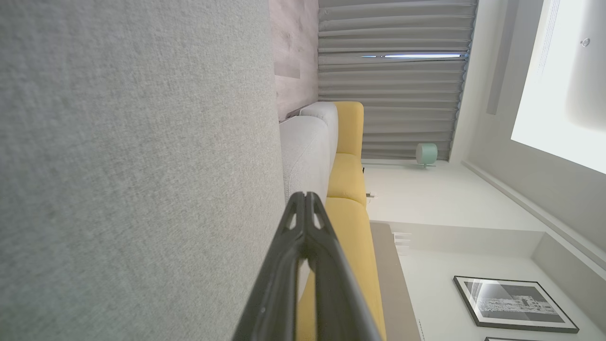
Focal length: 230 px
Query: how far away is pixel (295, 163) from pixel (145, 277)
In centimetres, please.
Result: Straight line: 58.4 centimetres.
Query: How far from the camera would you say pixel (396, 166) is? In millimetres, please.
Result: Maybe 3317 millimetres.
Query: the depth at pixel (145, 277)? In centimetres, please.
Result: It's 12.7 centimetres away.
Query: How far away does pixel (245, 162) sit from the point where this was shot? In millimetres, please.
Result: It's roughly 239 millimetres from the lens.
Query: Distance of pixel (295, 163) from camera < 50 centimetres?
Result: no
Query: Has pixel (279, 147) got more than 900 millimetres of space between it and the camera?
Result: no
